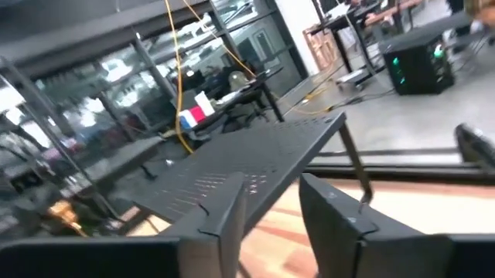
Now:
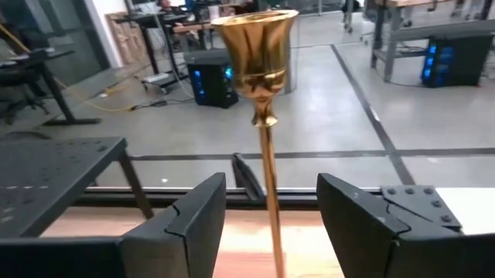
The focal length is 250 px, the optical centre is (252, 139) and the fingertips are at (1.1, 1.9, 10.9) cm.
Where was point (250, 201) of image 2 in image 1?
[484, 175]
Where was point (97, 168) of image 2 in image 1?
[325, 136]
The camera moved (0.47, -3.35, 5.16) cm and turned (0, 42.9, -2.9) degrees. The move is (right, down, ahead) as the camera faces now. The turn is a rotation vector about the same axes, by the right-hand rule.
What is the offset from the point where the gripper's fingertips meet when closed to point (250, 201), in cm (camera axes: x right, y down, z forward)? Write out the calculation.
Same point in image 1: (484, 175)
Lens distortion: small
Without the rotation = (484, 175) rotated by (0, -42.9, 2.9) degrees = (250, 170)
Parallax in y = 170 − 201 = -31 px
Pixels from centre = 170 − 139 = 31 px
Depth = (focal length × move down − pixels from centre × move ahead) ÷ parallax = (250 × (-3.35) − 31 × 5.16) ÷ (-31) = (-837.5 − 159.96) ÷ (-31) = -997.46 ÷ (-31) = 32.2 cm
Right of the camera = (x − centre x) × depth ÷ focal length = (250 − 252) × 32.2 ÷ 250 = -0.3 cm
Down from the camera = (y − centre y) × depth ÷ focal length = (201 − 139) × 32.2 ÷ 250 = 8.0 cm
Offset = (right, down, depth) − fingertips = (-0.3, 8.0, 32.2) − (1.1, 1.9, 10.9) = (-1.4, 6.1, 21.3) cm
Between the fingers? no
